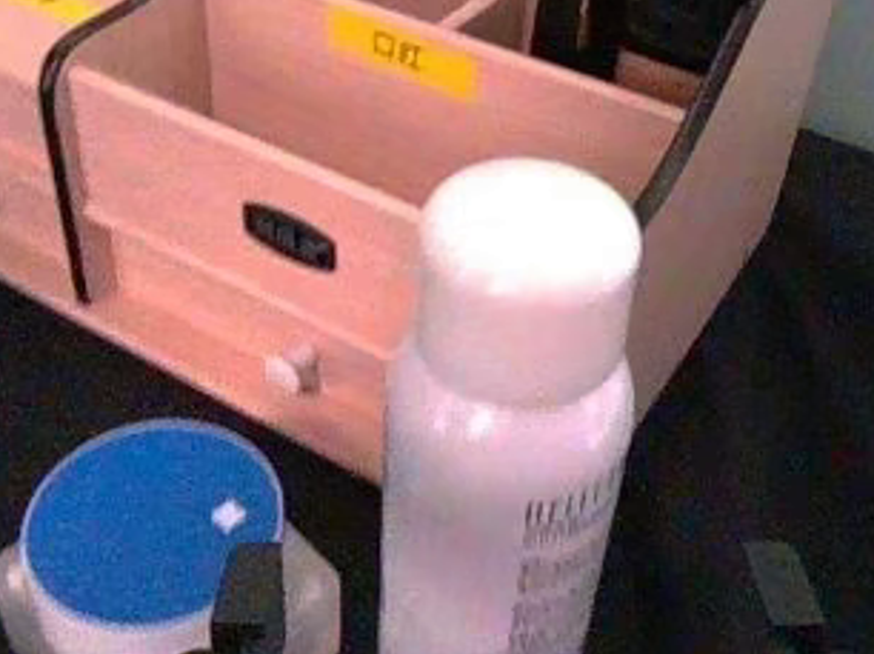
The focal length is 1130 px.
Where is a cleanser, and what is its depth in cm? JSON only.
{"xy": [509, 484], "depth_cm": 18.2}
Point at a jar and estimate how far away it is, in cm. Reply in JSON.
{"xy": [155, 569], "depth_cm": 22.5}
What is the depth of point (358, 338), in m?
0.298
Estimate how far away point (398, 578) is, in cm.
21.2
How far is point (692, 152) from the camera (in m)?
0.269
